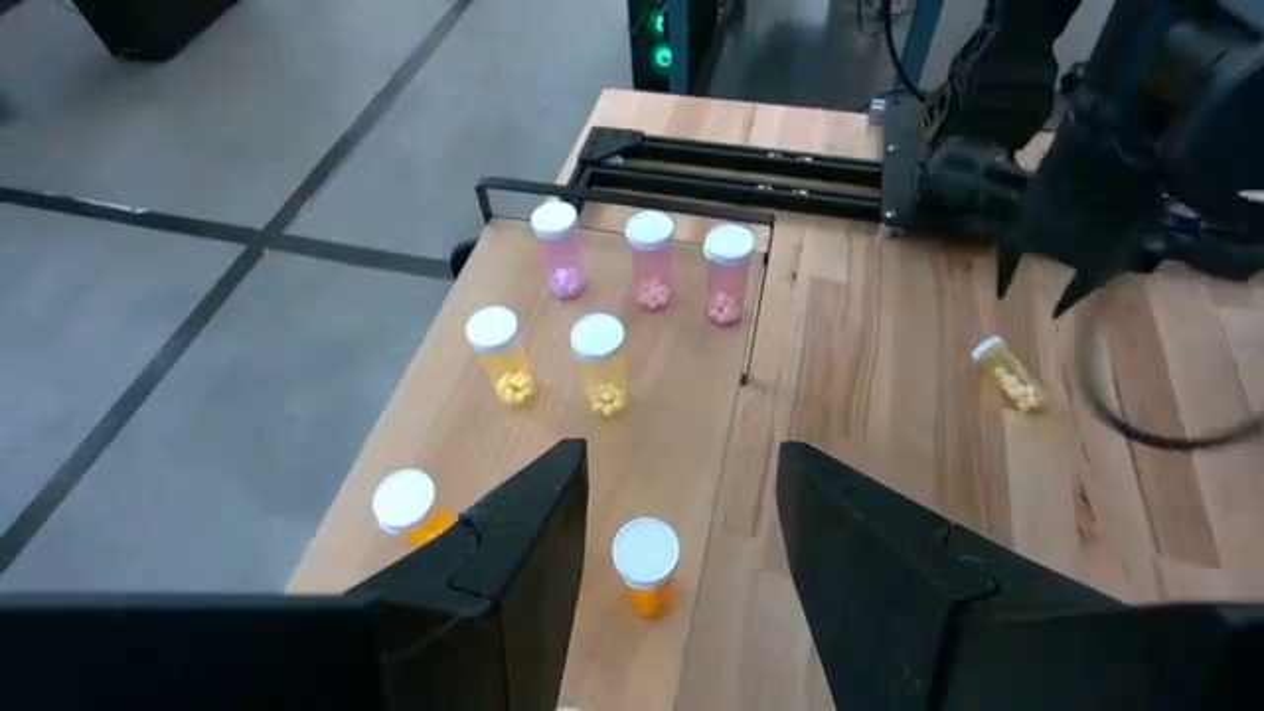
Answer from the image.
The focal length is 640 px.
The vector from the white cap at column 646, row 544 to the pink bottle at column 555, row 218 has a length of 20.2 cm.
